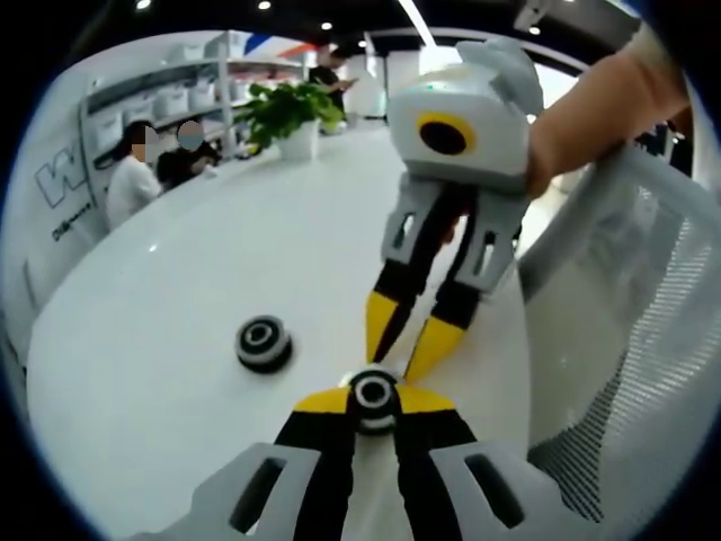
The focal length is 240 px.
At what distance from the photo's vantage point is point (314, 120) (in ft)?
2.12

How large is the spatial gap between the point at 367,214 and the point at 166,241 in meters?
0.39

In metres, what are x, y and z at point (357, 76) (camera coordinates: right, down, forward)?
(-0.210, -4.003, 3.526)

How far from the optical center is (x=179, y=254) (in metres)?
0.30

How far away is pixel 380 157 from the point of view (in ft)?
2.14

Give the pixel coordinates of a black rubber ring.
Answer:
(372, 397)

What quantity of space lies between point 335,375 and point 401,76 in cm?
563.3

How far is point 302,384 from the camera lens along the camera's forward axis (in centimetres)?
14.6

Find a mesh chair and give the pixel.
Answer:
(631,339)

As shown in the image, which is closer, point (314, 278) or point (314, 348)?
point (314, 348)

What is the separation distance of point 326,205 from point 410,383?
1.023 feet

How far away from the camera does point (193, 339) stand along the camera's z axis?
0.17 meters

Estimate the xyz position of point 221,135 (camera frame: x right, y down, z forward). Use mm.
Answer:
(-1634, -1573, 1952)

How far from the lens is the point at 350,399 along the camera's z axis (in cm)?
9.8

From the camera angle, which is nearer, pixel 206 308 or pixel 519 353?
pixel 519 353

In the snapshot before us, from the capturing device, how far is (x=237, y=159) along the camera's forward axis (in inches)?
39.09

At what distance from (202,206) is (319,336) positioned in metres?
0.51

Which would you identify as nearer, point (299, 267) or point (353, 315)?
point (353, 315)

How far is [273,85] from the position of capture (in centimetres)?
211.2
